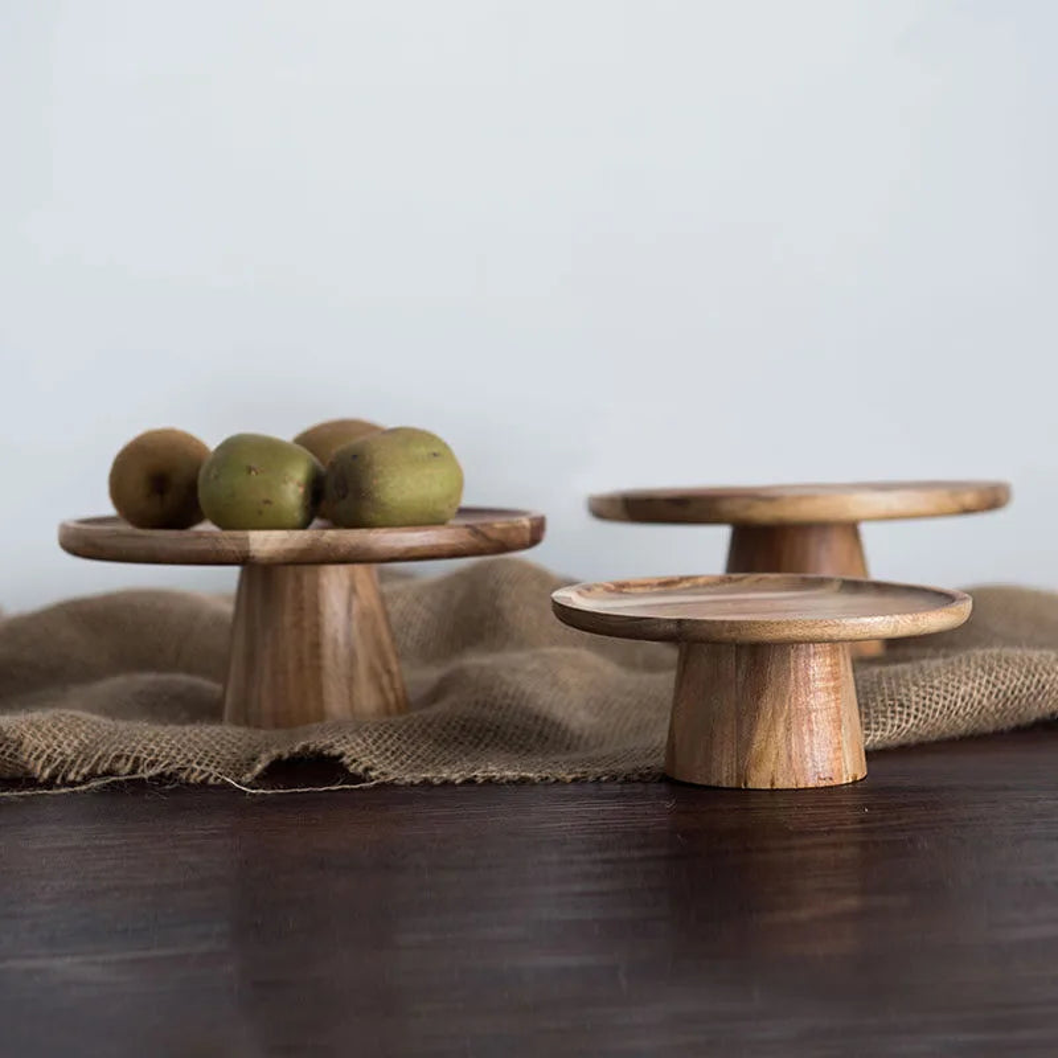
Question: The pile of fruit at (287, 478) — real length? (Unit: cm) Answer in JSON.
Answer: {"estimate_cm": 18}

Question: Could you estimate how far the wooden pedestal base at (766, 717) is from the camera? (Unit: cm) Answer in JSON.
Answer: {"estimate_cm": 111}

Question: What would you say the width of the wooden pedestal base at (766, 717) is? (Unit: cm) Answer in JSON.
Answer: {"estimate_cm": 9}

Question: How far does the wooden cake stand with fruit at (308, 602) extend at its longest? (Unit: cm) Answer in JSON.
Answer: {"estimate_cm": 25}

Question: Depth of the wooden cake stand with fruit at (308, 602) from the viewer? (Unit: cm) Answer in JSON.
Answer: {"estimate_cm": 127}

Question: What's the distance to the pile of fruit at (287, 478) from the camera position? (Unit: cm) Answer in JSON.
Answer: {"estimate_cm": 122}

